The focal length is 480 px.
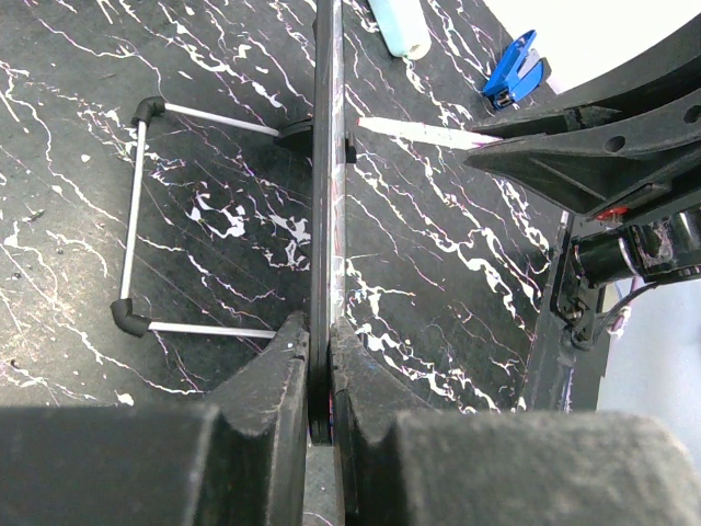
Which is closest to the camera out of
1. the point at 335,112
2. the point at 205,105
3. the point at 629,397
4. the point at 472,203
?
the point at 335,112

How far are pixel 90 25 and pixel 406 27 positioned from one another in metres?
0.297

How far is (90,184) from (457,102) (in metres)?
0.409

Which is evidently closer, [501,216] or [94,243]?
[94,243]

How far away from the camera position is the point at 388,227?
1.379 feet

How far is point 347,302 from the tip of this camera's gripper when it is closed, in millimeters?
222

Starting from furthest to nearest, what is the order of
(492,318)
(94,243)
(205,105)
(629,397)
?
(629,397), (492,318), (205,105), (94,243)

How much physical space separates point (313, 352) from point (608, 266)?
54.3 cm

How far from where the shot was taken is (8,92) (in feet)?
0.855

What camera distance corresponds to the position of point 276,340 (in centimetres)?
11.3

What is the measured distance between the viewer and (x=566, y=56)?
0.692 meters

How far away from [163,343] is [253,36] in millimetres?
260

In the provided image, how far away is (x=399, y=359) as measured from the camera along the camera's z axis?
38.7cm

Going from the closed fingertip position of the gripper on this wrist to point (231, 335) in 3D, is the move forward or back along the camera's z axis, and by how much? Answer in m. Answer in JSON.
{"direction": "forward", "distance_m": 0.156}

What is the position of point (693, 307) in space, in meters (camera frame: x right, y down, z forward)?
(0.572, 0.074, 0.810)

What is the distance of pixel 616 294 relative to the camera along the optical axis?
629 mm

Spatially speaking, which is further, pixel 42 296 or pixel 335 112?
pixel 42 296

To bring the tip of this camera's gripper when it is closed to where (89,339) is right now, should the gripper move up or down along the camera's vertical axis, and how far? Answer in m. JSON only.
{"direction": "down", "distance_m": 0.023}

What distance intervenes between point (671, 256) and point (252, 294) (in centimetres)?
42.7

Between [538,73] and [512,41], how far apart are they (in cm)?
8.1

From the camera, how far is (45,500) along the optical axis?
0.092 feet

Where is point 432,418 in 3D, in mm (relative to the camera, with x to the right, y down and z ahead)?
(6, 11, 33)

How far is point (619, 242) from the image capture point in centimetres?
55.1

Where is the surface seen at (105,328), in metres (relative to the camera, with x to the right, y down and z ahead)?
(-0.139, 0.037, 0.260)

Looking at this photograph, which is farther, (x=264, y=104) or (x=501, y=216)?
(x=501, y=216)

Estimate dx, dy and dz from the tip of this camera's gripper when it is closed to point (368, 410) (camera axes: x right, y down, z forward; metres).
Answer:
(0.013, 0.003, -0.076)

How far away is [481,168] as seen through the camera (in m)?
0.283
